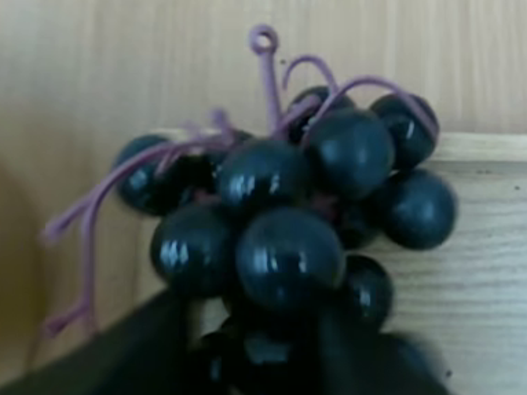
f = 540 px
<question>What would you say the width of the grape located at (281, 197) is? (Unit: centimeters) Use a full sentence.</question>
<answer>The breadth of the grape located at (281, 197) is about 2.0 cm.</answer>
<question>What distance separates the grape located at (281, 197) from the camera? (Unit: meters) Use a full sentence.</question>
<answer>In this image, the depth of the grape located at (281, 197) is roughly 0.108 m.</answer>
